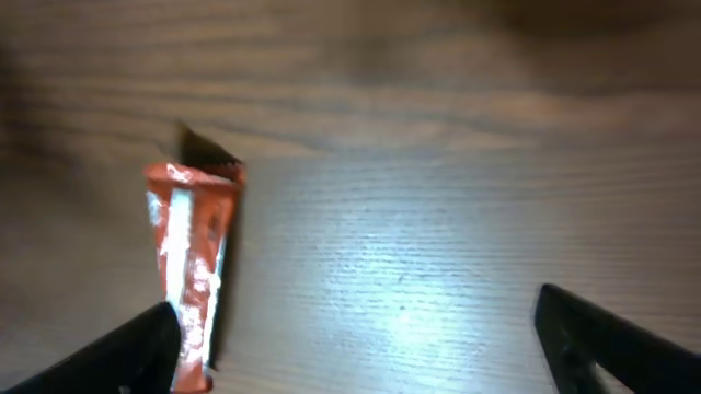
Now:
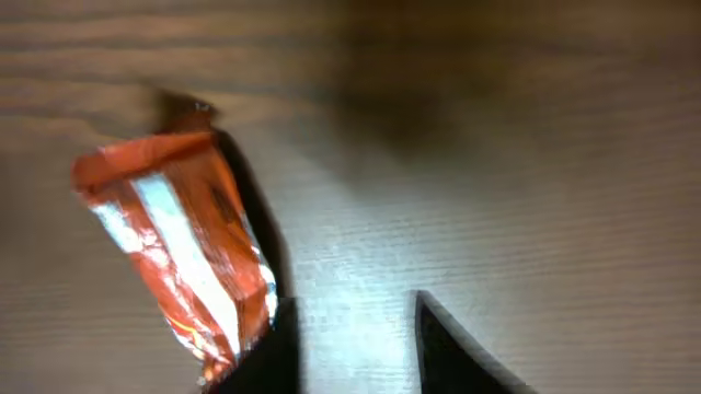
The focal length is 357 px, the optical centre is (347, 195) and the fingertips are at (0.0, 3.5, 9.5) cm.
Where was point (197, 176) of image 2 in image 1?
[210, 205]
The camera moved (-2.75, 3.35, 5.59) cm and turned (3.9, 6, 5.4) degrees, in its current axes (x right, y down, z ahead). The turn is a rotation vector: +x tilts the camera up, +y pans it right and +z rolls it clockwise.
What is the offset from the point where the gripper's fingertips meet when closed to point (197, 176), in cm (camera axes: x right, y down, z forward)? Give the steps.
Same point in image 1: (210, 205)
Lens distortion: small
Without the rotation = (210, 205) rotated by (-3.9, -6, -5.4) degrees = (167, 246)
Shift in y = 246 - 176 = 70 px
Pixels from centre = 246 - 195 = 51 px
Depth = (focal length * move down - pixels from centre * move ahead) / shift = (357 * 3.35 - 51 * 5.59) / 70 = (1195.95 - 285.09) / 70 = 910.86 / 70 = 13.0 cm
Right of the camera = (x - centre x) * depth / focal length = (197 - 347) * 13.0 / 357 = -5.5 cm
Down from the camera = (y - centre y) * depth / focal length = (176 - 195) * 13.0 / 357 = -0.7 cm
Offset = (right, down, depth) - fingertips = (-5.5, -0.7, 13.0) - (0.0, 3.5, 9.5) = (-5.5, -4.2, 3.5) cm
Between the fingers? no
